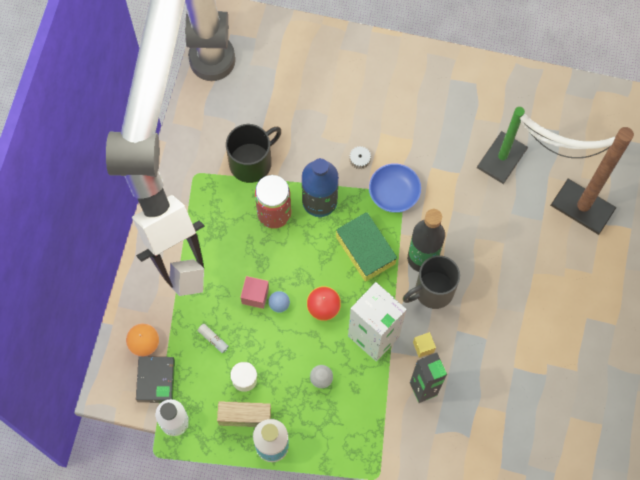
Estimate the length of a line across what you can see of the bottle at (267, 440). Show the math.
Actual span ≈ 5.8 cm
Endpoints: (254, 440), (287, 440)
Span in the image = 287 - 254 = 33 px
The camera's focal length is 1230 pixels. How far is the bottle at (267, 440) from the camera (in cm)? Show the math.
Depth = focal length * actual span / span in the image = 1230 * 5.8 / 33 = 216.2 cm
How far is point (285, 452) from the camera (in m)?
2.214
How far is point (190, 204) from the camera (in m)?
2.401
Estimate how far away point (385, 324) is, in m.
2.124
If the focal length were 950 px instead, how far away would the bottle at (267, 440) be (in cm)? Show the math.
Depth = focal length * actual span / span in the image = 950 * 5.8 / 33 = 167.0 cm
